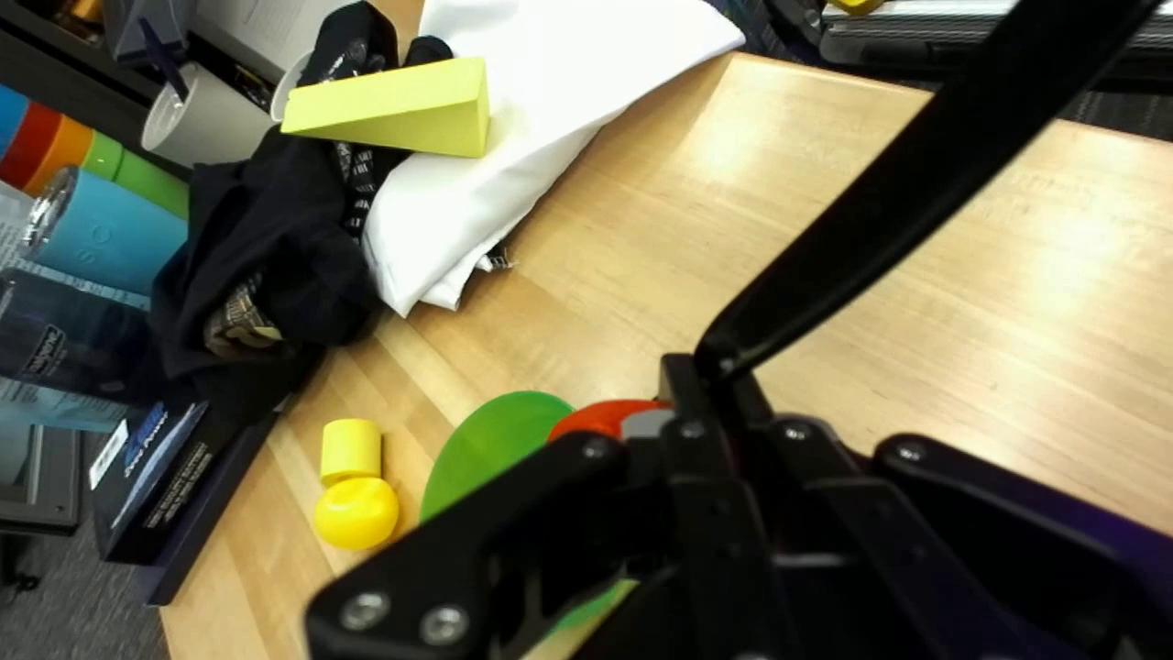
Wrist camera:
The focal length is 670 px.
Operator: Going by the picture, should the yellow cylinder at column 352, row 438 be shifted right or left to make it more off-centre?
Robot: left
Operator: Between saying the yellow cylinder at column 352, row 438 is on the photo's right and saying it is on the photo's left, which is the mistake, the first or the second?
Robot: the first
